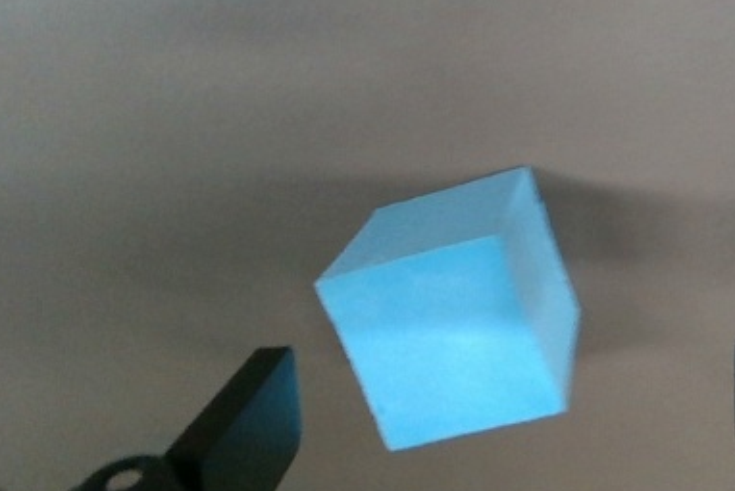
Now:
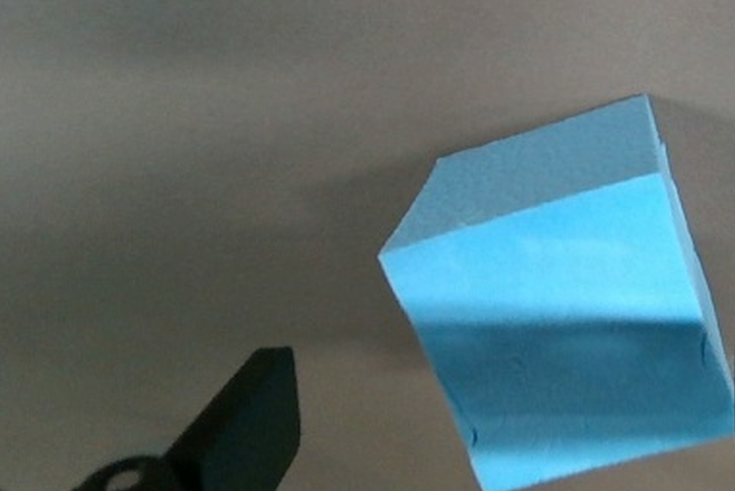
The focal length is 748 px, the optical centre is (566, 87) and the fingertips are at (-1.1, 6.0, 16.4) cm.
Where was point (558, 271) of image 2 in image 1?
[436, 298]
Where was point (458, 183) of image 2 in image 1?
[382, 232]
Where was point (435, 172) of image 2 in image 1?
[370, 220]
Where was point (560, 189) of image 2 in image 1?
[439, 241]
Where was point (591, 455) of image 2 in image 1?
[456, 423]
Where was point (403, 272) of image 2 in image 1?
[331, 295]
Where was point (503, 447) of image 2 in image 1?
[397, 415]
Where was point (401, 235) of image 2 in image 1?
[333, 269]
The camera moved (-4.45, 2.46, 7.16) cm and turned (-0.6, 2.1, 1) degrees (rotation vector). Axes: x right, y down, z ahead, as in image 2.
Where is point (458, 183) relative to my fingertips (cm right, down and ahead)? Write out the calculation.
Match in image 1: (382, 232)
Lens distortion: small
Corrected for the turn = (382, 232) rotated by (0.6, -2.1, -1) degrees = (356, 229)
Shift in x = 356 - 458 = -102 px
Pixels from centre = 356 - 566 = -210 px
Depth = (focal length * move right - pixels from centre * move ahead) / shift = (748 * (-4.45) - (-210) * 7.16) / (-102) = (-3328.6 - (-1503.6)) / (-102) = -1825 / (-102) = 17.9 cm
Right of the camera = (x - centre x) * depth / focal length = (458 - 566) * 17.9 / 748 = -2.6 cm
Down from the camera = (y - centre y) * depth / focal length = (183 - 87) * 17.9 / 748 = 2.3 cm
From the fingertips = (right, down, depth) - fingertips = (-2.6, 2.3, 17.9) - (-1.1, 6.0, 16.4) = (-1.5, -3.7, 1.5) cm
Is that point where the fingertips would close? no
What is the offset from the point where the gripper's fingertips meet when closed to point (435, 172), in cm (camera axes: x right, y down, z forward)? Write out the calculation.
Match in image 1: (370, 220)
Lens distortion: small
Corrected for the turn = (370, 220) rotated by (0.6, -2.1, -1) degrees = (343, 217)
Shift in x = 343 - 435 = -92 px
Pixels from centre = 343 - 566 = -223 px
Depth = (focal length * move right - pixels from centre * move ahead) / shift = (748 * (-4.45) - (-223) * 7.16) / (-92) = (-3328.6 - (-1596.68)) / (-92) = -1731.92 / (-92) = 18.8 cm
Right of the camera = (x - centre x) * depth / focal length = (435 - 566) * 18.8 / 748 = -3.3 cm
Down from the camera = (y - centre y) * depth / focal length = (172 - 87) * 18.8 / 748 = 2.1 cm
From the fingertips = (right, down, depth) - fingertips = (-3.3, 2.1, 18.8) - (-1.1, 6.0, 16.4) = (-2.2, -3.9, 2.4) cm
Is that point where the fingertips would close? no
